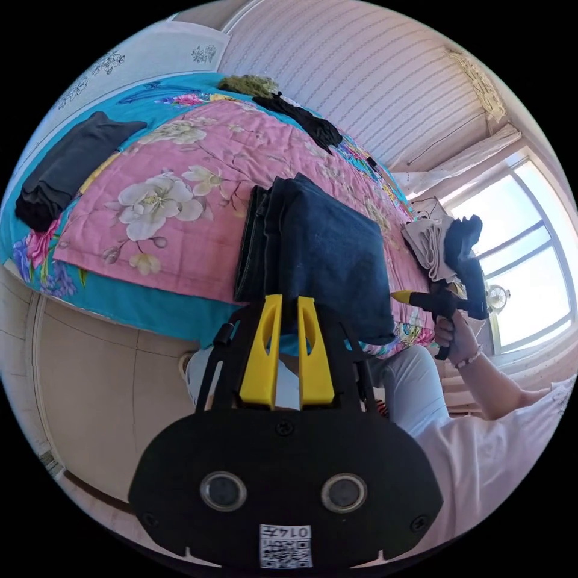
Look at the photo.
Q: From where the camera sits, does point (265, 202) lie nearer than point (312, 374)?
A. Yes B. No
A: B
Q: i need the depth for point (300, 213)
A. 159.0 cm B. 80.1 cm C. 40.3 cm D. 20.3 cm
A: D
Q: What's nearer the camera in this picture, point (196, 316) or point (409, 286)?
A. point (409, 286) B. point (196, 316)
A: B
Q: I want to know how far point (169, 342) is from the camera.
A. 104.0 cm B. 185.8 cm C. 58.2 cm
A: C
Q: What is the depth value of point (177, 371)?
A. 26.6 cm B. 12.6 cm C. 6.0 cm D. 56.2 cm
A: D
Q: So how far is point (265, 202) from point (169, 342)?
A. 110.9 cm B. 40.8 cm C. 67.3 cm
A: C
